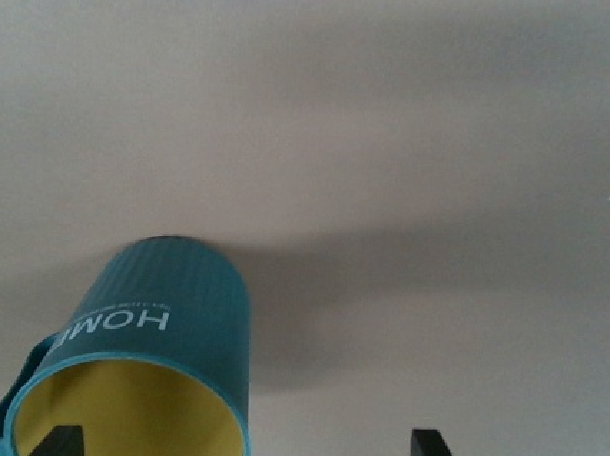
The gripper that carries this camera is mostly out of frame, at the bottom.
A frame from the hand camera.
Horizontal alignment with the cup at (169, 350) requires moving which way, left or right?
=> Left.
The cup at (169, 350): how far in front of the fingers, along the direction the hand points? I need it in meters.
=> Roughly 0.022 m.
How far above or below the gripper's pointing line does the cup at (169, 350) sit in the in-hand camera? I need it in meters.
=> Up 0.021 m.
